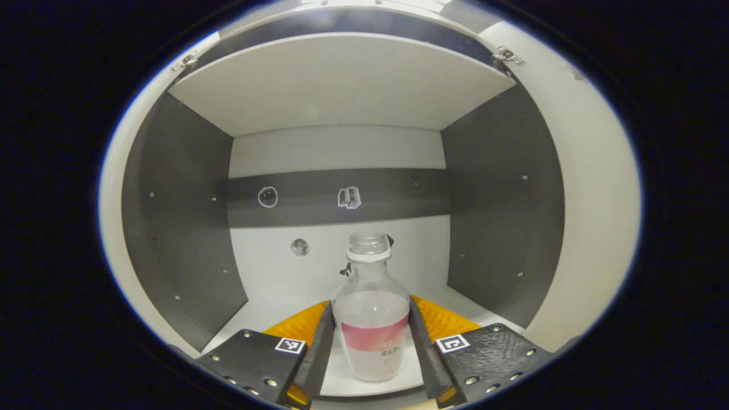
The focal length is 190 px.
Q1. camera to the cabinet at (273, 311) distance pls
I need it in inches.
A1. 12.3 inches

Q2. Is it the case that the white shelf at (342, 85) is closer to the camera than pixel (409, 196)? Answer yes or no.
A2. Yes

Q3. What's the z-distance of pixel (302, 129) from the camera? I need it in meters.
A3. 0.340 meters

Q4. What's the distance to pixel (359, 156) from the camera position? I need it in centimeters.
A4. 35.7 centimeters

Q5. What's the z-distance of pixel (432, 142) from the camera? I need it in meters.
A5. 0.375 meters

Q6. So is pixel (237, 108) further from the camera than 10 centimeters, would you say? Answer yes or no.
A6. Yes

